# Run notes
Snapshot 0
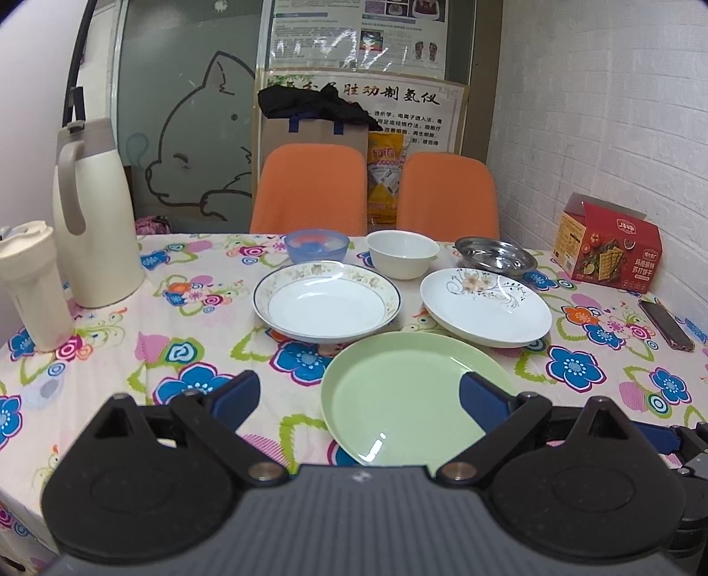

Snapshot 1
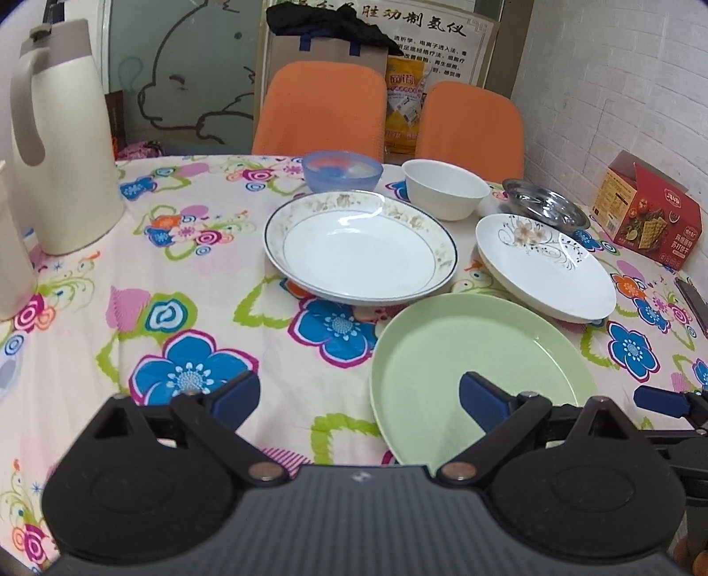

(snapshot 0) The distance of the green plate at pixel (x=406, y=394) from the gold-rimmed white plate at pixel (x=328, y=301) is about 175 millimeters.
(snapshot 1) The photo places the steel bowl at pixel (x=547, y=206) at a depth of 449 millimeters.
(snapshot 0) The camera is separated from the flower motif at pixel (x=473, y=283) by 482 millimeters.
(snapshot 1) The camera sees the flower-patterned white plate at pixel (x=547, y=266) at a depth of 360 millimeters.
